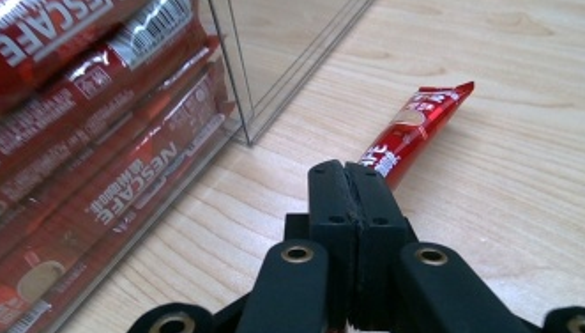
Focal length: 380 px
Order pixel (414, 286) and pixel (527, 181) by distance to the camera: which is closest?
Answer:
Pixel (414, 286).
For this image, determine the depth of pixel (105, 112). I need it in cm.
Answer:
Approx. 12.2cm.
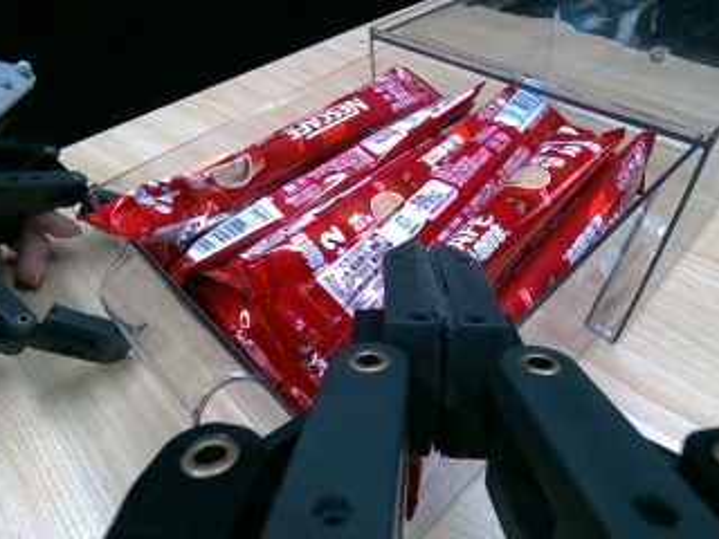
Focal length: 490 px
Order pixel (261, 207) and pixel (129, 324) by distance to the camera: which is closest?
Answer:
Pixel (129, 324).
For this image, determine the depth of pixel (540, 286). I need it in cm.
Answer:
Approx. 13.2cm.
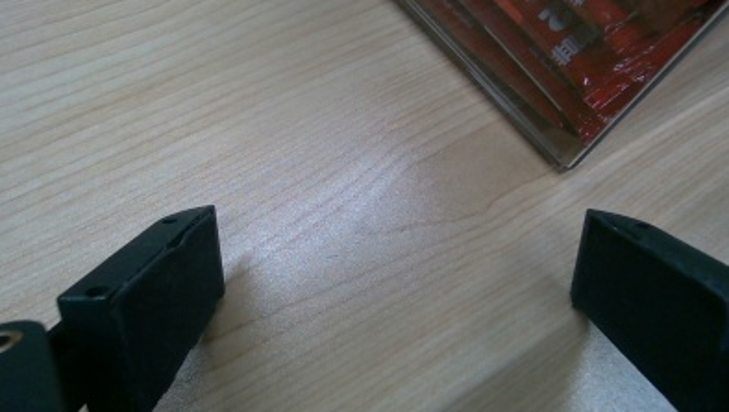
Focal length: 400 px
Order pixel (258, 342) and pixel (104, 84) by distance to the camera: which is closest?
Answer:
Pixel (258, 342).
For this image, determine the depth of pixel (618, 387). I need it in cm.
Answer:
Approx. 12.6cm.
